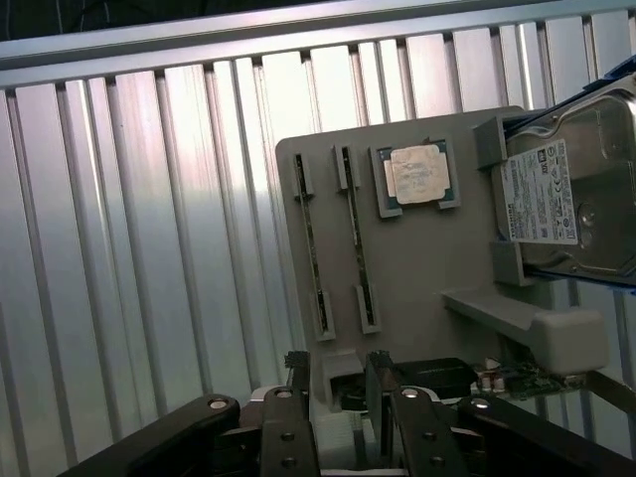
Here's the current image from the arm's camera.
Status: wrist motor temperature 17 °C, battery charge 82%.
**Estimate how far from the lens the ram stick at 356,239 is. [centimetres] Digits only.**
30.6

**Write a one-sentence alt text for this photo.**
A robot gripper reaches toward a grey holder with computer parts on it, set against a ridged metal surface.

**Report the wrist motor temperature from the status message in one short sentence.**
The wrist motor temperature is 17 °C.

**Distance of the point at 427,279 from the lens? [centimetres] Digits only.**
31.7

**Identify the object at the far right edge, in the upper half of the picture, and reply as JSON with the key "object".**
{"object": "hard drive"}

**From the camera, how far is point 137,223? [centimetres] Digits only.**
31.8

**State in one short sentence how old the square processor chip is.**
The photo doesn't show how old the chip is, so I can't tell.

